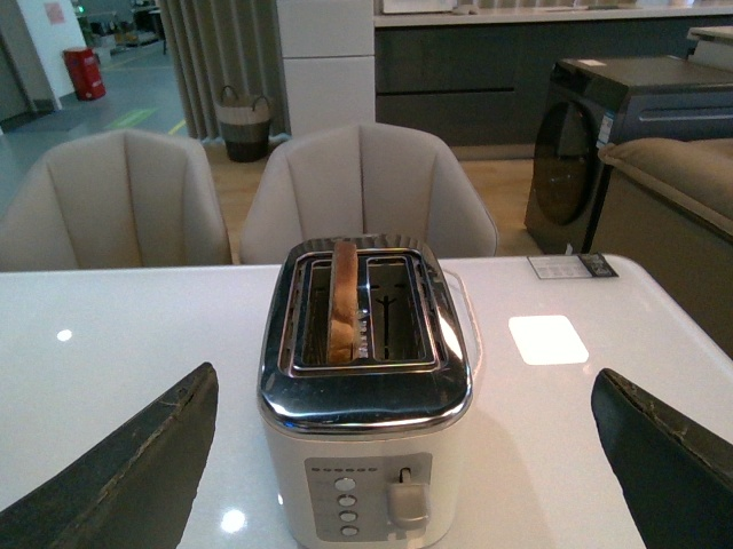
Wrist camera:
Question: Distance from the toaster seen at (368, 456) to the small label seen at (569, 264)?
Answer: 62.2 centimeters.

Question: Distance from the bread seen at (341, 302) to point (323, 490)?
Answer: 13.1 centimeters.

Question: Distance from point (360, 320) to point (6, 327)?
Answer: 61.3 centimeters.

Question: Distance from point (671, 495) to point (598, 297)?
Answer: 70.7 centimeters.

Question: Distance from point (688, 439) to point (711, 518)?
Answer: 1.2 centimeters.

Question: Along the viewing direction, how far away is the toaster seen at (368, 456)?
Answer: 29.0 centimeters.

